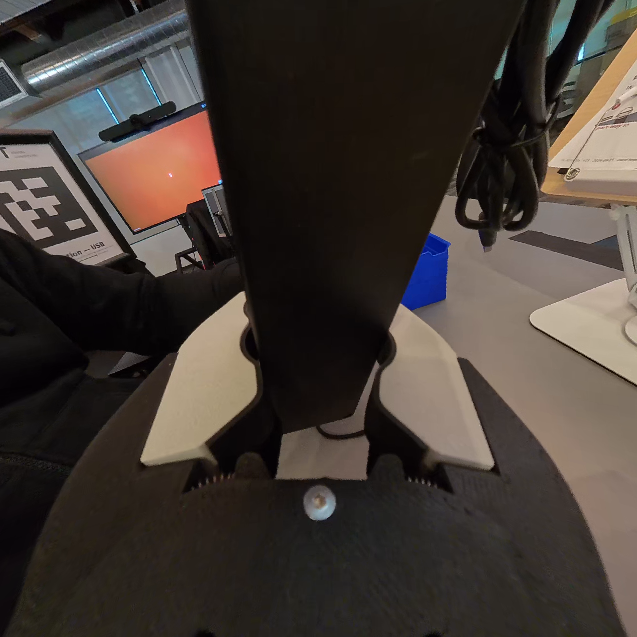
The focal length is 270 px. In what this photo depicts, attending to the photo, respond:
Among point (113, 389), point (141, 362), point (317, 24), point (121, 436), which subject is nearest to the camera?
point (317, 24)

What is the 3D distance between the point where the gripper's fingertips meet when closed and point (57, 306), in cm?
40.5

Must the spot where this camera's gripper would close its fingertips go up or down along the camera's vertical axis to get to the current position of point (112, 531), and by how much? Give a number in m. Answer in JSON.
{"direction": "down", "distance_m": 0.049}

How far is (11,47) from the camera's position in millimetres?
3094

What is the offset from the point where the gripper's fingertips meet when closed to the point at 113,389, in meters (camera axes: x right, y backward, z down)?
(-0.260, -0.195, 0.100)

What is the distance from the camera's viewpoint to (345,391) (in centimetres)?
11.7

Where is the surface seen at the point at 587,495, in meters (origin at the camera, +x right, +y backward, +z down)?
(0.206, -0.205, 0.136)

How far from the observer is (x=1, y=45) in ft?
9.978

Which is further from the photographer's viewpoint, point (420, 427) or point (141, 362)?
point (141, 362)

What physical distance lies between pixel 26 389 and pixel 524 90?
0.422m

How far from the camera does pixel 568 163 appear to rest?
28.9 centimetres

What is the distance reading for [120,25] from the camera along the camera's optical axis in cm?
304.7

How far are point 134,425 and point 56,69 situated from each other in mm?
5202

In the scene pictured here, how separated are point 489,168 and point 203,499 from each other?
0.111m

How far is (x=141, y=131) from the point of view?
3039mm

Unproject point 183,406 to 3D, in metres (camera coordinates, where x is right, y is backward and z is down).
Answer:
(-0.036, -0.071, 0.023)

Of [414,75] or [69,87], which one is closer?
[414,75]

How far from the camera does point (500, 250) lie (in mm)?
549

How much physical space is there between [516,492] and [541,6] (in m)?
0.096

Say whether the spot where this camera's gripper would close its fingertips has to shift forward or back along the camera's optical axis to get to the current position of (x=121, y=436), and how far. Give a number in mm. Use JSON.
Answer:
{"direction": "back", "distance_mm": 80}

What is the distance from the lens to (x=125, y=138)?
3045 mm

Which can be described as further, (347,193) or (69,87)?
(69,87)

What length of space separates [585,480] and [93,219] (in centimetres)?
97.8

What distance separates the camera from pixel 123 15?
3.241m

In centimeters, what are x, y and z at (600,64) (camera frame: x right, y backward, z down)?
(415.5, -394.4, -375.3)

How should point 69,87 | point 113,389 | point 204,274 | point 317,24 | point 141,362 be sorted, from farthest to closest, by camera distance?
point 69,87
point 141,362
point 204,274
point 113,389
point 317,24

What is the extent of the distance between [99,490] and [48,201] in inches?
32.68
